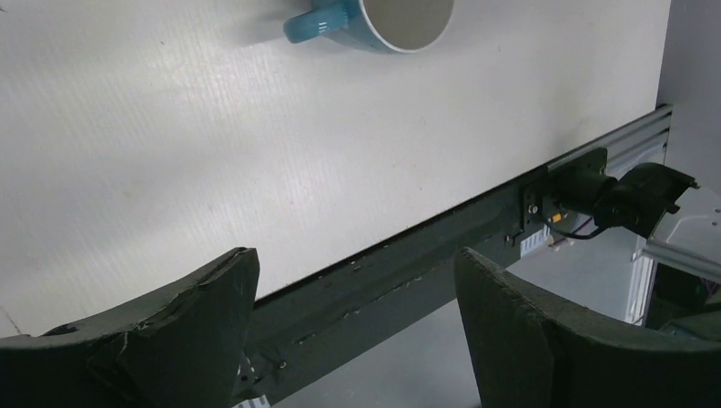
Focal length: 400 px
How far back from the lens is the spot at pixel column 516, row 165?
A. 0.527 meters B. 0.277 meters C. 1.000 meters
=> A
Which is closer to the camera if you compare the spot at pixel column 255, row 374 and the spot at pixel column 91, row 204?
A. the spot at pixel column 255, row 374 B. the spot at pixel column 91, row 204
=> B
Please estimate how far the spot at pixel column 255, row 374 lies from the spot at pixel column 50, row 225.
A. 0.235 meters B. 0.473 meters C. 0.950 meters D. 0.117 meters
=> A
What depth does the camera see the spot at pixel column 407, row 128 at?
A. 0.072 meters B. 0.419 meters C. 0.233 meters D. 0.130 meters
=> B
